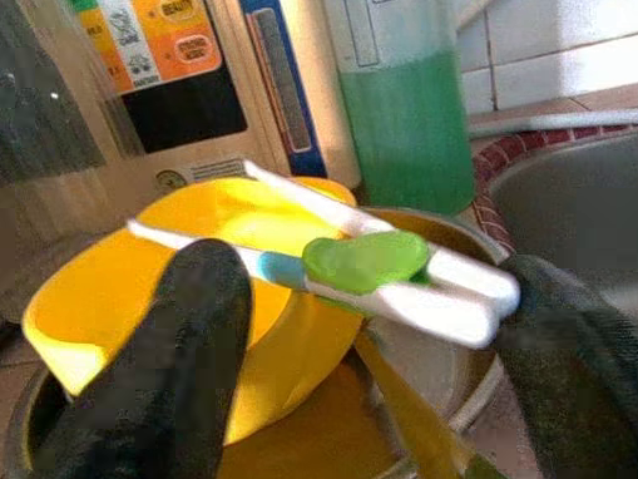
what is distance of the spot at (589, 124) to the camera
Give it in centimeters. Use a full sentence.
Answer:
Along the camera's viewing axis, the spot at (589, 124) is 34.5 cm out.
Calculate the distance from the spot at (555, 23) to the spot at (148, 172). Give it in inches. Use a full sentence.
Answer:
The actual distance between the spot at (555, 23) and the spot at (148, 172) is close to 12.9 in.
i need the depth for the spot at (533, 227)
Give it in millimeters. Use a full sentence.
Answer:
The spot at (533, 227) appears at a camera distance of 349 mm.
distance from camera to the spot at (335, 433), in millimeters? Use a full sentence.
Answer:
In this image, the depth of the spot at (335, 433) is roughly 139 mm.
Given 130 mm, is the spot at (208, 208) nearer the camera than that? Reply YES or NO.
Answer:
NO
